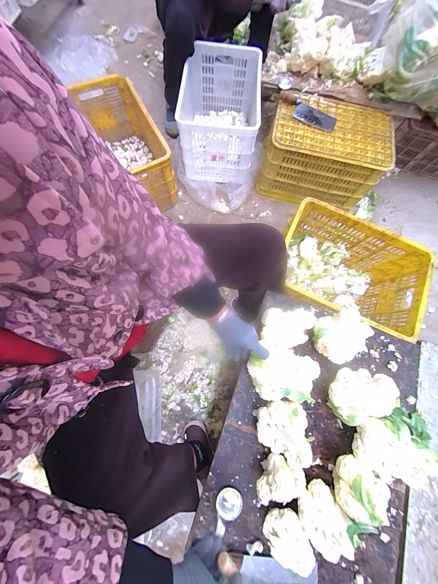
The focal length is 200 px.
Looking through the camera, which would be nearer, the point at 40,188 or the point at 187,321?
the point at 40,188

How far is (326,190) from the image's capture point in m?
0.968

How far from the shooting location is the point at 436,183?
1.203 m

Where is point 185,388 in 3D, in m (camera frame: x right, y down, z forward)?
(-0.143, 0.408, 0.831)

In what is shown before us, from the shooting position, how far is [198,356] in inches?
32.44

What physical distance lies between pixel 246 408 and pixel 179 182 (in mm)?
1059

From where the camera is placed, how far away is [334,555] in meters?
0.433

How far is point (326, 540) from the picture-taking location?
44.4 centimetres

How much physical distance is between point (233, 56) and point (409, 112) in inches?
34.75

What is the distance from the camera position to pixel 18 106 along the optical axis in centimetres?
10.0

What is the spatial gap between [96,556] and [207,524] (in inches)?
14.73

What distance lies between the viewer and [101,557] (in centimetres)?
25.0

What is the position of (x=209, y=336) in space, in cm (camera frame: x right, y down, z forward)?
(-4.2, 20.1, 89.0)

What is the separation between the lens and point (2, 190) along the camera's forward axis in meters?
0.097

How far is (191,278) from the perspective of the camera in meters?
0.370

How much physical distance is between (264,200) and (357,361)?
87.3 centimetres

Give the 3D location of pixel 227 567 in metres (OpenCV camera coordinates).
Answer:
(0.017, 0.516, 0.366)

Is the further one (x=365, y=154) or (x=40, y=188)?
(x=365, y=154)

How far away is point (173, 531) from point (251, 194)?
4.858ft

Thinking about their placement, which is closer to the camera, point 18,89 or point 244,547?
point 18,89

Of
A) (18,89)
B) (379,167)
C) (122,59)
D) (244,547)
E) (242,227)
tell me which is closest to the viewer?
(18,89)

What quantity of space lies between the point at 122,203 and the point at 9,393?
0.210 m

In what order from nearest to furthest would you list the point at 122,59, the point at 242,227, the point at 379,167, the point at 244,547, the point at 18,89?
the point at 18,89 → the point at 242,227 → the point at 244,547 → the point at 379,167 → the point at 122,59
